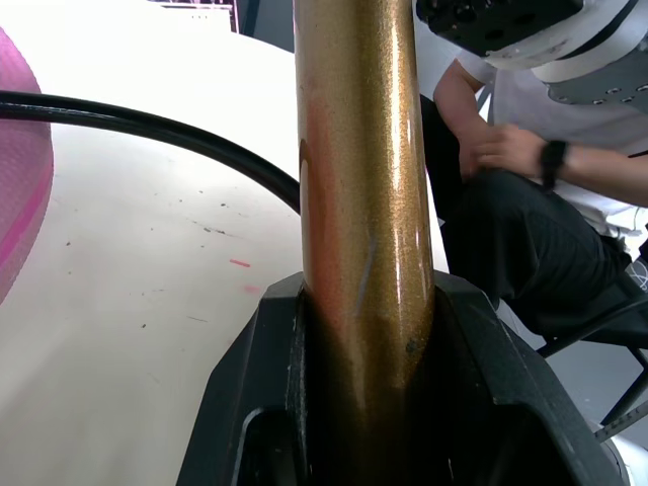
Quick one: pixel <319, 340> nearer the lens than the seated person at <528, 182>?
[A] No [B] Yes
B
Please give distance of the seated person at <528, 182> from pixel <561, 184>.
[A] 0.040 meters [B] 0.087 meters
B
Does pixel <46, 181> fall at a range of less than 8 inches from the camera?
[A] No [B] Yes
B
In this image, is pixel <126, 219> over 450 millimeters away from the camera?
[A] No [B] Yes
A
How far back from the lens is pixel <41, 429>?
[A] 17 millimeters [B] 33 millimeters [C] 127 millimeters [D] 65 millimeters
C
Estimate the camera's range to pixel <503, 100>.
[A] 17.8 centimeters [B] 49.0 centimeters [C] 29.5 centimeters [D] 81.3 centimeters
D
